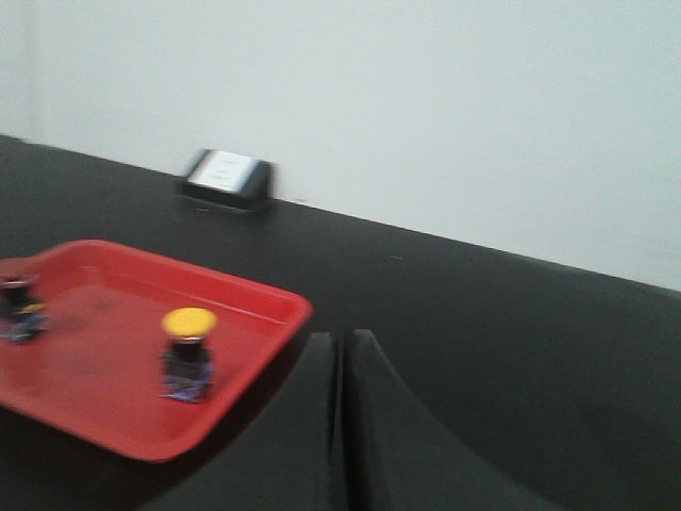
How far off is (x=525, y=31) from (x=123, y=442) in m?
0.720

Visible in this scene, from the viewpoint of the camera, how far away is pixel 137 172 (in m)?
1.049

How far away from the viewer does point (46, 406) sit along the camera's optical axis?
408 millimetres

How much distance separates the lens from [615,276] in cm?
83.2

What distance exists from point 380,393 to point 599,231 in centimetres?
83.0

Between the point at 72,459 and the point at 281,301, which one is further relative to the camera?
the point at 281,301

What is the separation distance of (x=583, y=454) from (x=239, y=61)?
0.792m

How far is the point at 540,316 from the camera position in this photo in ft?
2.268

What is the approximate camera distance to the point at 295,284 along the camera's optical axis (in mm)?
697

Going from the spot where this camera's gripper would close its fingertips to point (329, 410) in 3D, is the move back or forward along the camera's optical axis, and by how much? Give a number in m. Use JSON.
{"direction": "back", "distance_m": 0.033}

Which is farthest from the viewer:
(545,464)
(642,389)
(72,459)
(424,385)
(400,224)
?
(400,224)

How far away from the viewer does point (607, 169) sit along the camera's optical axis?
0.786m

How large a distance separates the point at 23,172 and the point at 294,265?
1.933ft

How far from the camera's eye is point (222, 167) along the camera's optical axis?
3.158 feet

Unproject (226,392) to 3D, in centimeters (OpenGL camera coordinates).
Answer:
(-9.5, -12.9, -44.2)

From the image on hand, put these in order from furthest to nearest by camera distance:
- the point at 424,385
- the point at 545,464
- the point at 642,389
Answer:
the point at 642,389 > the point at 424,385 > the point at 545,464

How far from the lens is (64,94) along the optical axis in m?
1.108

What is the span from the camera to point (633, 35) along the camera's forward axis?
72.0 centimetres

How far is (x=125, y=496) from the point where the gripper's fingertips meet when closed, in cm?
33.9

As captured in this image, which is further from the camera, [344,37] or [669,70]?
[344,37]

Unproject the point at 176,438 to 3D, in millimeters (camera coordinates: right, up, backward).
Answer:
(-133, -163, -432)

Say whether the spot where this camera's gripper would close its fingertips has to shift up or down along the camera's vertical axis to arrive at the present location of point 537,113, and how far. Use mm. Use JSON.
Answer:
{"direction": "up", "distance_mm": 217}

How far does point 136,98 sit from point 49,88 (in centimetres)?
22.6

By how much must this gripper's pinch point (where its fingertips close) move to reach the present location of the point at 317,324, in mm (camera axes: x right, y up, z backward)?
(-26, -70, -493)

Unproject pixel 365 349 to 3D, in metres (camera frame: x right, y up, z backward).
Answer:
(0.005, -0.023, -0.108)

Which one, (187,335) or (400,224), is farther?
(400,224)

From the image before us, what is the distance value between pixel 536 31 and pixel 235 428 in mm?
663
